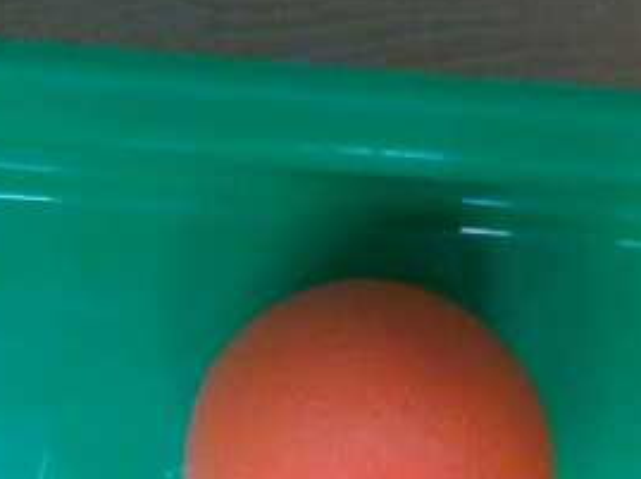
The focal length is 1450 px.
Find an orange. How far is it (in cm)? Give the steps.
Position in the image: (370, 465)
Opposite edges: (184, 476), (554, 476)
Size in the image = 554 - 184 = 370 px
Real size ≈ 6.8 cm
Depth = focal length · real size / size in the image = 1450 · 6.8 / 370 = 26.6 cm
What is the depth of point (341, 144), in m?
0.189
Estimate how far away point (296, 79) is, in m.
0.189
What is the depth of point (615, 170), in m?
0.191
